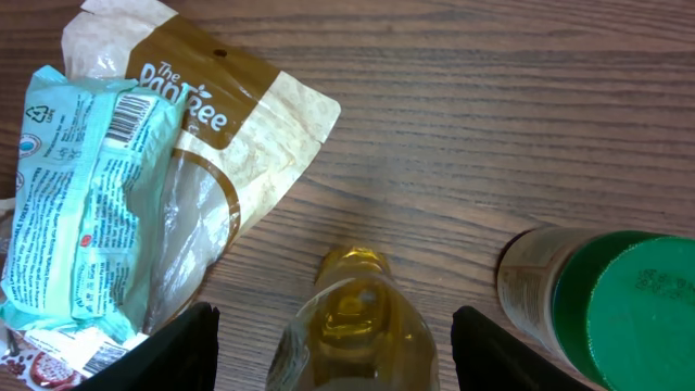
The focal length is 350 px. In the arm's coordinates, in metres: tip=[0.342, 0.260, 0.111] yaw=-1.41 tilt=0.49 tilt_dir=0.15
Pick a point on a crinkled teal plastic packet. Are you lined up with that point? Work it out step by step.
Crinkled teal plastic packet: pixel (76, 206)
Going straight down, the gripper lands at: (344, 264)
Error right in the image ≈ -0.117 m
Error up in the image ≈ 0.032 m
Image right, in the arm's axes = (cos(yaw), sin(yaw)) = (cos(-1.41), sin(-1.41)) = (0.160, -0.987)
Image up, in the arm's axes = (-sin(yaw), cos(yaw)) = (0.987, 0.160)
Move = error right × image right + error up × image up = -0.117 × (0.160, -0.987) + 0.032 × (0.987, 0.160) = (0.013, 0.121) m
Goal = tip + move = (0.342, 0.260) + (0.013, 0.121) = (0.355, 0.381) m
Distance to move = √(0.013² + 0.121²) = 0.122 m
Lined up (within 0.02 m)? 0.122 ≥ 0.02, so no
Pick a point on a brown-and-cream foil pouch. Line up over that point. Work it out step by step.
Brown-and-cream foil pouch: pixel (262, 121)
Going straight down, the gripper lands at: (344, 264)
Error right in the image ≈ -0.048 m
Error up in the image ≈ 0.082 m
Image right, in the arm's axes = (cos(yaw), sin(yaw)) = (cos(-1.41), sin(-1.41)) = (0.160, -0.987)
Image up, in the arm's axes = (-sin(yaw), cos(yaw)) = (0.987, 0.160)
Move = error right × image right + error up × image up = -0.048 × (0.160, -0.987) + 0.082 × (0.987, 0.160) = (0.073, 0.060) m
Goal = tip + move = (0.342, 0.260) + (0.073, 0.060) = (0.415, 0.320) m
Distance to move = √(0.073² + 0.060²) = 0.094 m
Lined up to begin with (within 0.02 m)? 0.094 ≥ 0.02, so no
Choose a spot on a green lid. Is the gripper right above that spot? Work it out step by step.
Green lid: pixel (630, 293)
Going straight down, the gripper lands at: (344, 264)
Error right in the image ≈ 0.104 m
Error up in the image ≈ 0.001 m
Image right, in the arm's axes = (cos(yaw), sin(yaw)) = (cos(-1.41), sin(-1.41)) = (0.160, -0.987)
Image up, in the arm's axes = (-sin(yaw), cos(yaw)) = (0.987, 0.160)
Move = error right × image right + error up × image up = 0.104 × (0.160, -0.987) + 0.001 × (0.987, 0.160) = (0.018, -0.102) m
Goal = tip + move = (0.342, 0.260) + (0.018, -0.102) = (0.360, 0.158) m
Distance to move = √(0.018² + (-0.102)²) = 0.104 m
Lined up (within 0.02 m)? 0.104 ≥ 0.02, so no
